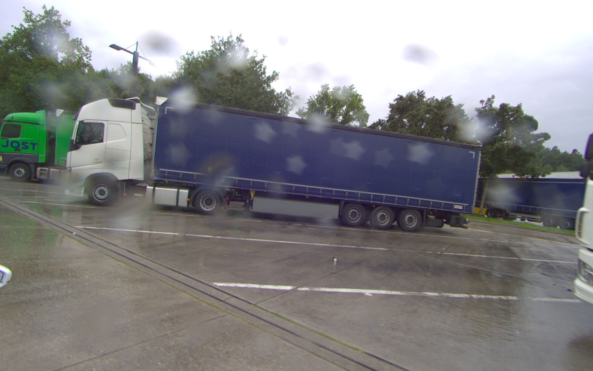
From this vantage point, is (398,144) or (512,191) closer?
(398,144)

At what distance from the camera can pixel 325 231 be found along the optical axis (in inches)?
415

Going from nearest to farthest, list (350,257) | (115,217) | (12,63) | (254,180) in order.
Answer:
1. (115,217)
2. (254,180)
3. (350,257)
4. (12,63)

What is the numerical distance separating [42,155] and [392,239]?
18257 millimetres

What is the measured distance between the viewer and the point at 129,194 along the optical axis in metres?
11.3

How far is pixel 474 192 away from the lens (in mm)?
13576

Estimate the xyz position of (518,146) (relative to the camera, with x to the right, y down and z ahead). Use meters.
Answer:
(18.76, -3.89, 25.95)

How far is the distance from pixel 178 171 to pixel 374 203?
7824 millimetres

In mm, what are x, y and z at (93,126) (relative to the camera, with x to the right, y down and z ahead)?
(-7353, -2333, 10943)

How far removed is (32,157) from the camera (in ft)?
53.9

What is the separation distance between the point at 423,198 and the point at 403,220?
125 cm

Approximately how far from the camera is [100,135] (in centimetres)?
1096

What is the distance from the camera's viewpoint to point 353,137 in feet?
40.8

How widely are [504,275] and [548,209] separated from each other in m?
23.4

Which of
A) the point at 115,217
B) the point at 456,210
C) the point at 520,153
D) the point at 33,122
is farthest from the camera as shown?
the point at 520,153

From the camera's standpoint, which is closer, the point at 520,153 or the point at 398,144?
the point at 398,144

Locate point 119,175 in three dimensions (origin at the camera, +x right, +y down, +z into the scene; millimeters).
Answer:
(-6463, -623, 11011)

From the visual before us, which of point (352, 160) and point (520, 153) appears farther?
point (520, 153)

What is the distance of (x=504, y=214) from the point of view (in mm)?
29671

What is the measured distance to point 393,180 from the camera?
42.0 feet

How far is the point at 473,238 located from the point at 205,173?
37.5 feet

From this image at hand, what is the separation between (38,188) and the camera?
16.3m

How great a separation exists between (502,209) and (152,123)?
1284 inches
